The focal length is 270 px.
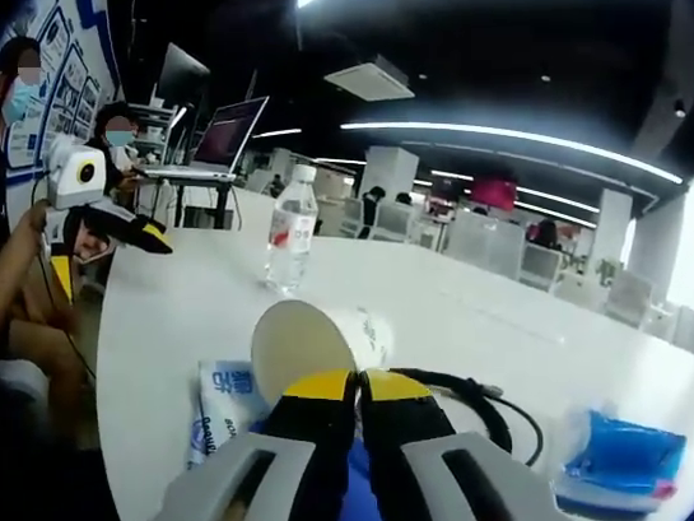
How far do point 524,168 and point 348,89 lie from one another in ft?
12.55

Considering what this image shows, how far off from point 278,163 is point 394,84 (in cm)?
305.7

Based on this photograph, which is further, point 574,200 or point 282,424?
point 574,200

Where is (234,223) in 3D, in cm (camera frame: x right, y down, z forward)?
(-88.4, -28.4, 199.0)

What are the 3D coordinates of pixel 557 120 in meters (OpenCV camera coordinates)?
(2.857, -1.886, 2.470)

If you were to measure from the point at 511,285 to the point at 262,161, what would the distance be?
562.7 centimetres

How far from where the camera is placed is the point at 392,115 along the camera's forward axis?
438.0 centimetres

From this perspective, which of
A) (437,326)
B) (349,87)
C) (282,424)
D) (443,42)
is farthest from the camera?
(349,87)

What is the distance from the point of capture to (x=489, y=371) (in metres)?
0.27

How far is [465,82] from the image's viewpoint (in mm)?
2648

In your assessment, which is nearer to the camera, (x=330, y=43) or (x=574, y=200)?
(x=330, y=43)

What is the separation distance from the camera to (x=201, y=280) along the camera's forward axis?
34.3cm

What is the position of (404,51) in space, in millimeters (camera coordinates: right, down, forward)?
(656, -2452, 2428)

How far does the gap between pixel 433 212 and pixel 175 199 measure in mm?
3492

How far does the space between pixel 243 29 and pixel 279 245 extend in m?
3.53

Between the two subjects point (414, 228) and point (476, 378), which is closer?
point (476, 378)

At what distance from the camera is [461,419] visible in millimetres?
186

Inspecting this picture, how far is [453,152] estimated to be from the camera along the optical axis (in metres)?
5.10

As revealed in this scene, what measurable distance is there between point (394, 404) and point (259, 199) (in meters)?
2.18

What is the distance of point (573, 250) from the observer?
13.536 ft

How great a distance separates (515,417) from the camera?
18.8cm

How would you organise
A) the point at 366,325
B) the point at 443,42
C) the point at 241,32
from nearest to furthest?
the point at 366,325 < the point at 443,42 < the point at 241,32

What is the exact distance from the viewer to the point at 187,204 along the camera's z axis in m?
1.73
